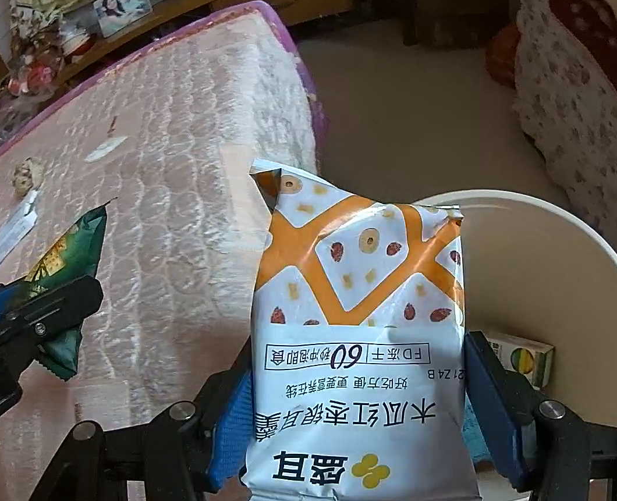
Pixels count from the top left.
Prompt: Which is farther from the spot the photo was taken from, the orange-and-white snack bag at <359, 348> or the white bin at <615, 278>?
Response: white bin

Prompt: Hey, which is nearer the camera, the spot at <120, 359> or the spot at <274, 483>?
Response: spot at <274, 483>

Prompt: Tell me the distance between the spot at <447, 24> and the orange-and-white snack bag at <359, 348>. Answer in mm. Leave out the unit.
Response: 1312

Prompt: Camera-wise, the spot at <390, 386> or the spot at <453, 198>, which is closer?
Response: spot at <390, 386>

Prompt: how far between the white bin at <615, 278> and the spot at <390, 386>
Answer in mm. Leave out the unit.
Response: 248

